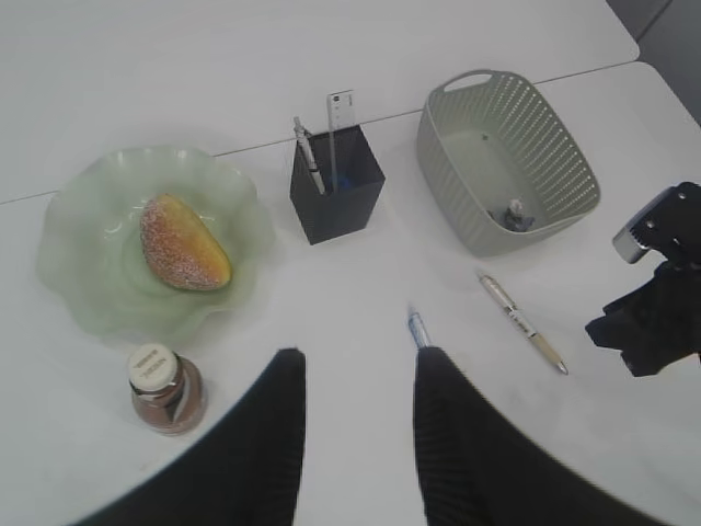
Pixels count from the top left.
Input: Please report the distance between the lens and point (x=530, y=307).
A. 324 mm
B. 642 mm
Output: B
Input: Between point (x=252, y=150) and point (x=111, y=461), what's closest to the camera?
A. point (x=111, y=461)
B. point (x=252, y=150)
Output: A
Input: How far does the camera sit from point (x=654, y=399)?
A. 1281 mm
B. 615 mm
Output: B
